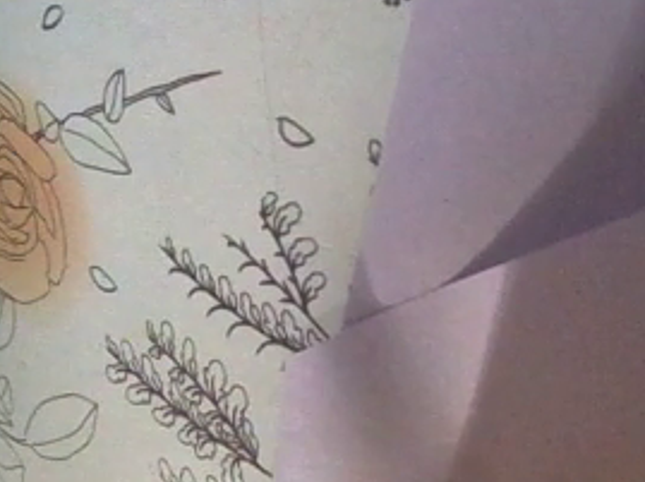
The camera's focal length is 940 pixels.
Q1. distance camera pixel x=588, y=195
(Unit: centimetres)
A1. around 6.8cm

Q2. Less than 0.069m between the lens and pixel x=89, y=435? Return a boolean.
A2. false

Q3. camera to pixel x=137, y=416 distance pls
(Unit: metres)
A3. around 0.116m

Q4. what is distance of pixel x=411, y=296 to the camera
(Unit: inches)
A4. around 3.2in

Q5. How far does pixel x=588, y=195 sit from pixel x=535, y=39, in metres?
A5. around 0.012m

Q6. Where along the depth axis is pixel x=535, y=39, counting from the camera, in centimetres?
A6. around 6.8cm

